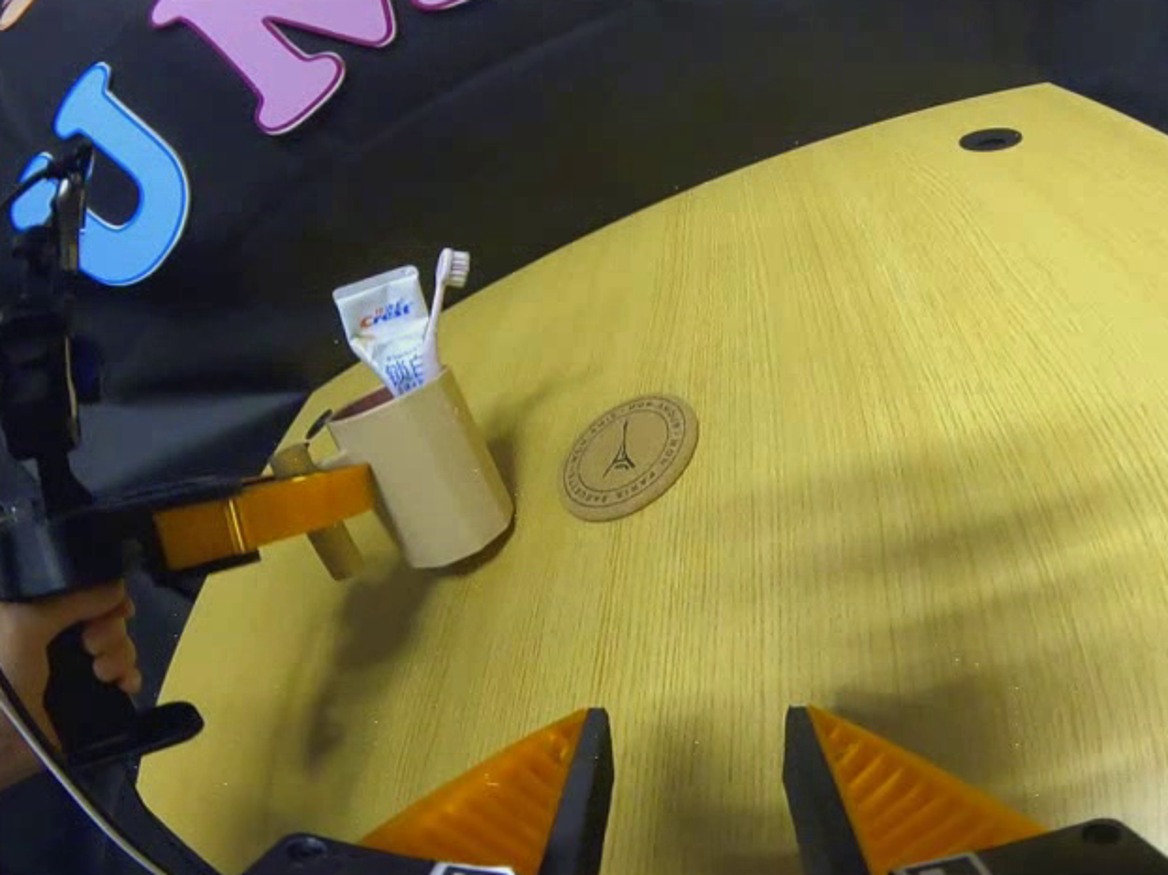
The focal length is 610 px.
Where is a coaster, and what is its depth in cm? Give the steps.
Location: (633, 449)
Opposite edges: (565, 504), (692, 409)
Apparent size = √((692 − 565)² + (504 − 409)²) = 159 px
Real size ≈ 9.2 cm
Distance = focal length × real size / apparent size = 610 × 9.2 / 159 = 35.3 cm
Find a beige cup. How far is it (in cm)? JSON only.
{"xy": [408, 434], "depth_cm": 29.6}
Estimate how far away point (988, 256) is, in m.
0.289
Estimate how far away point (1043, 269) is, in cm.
26.1
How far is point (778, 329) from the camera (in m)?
0.342
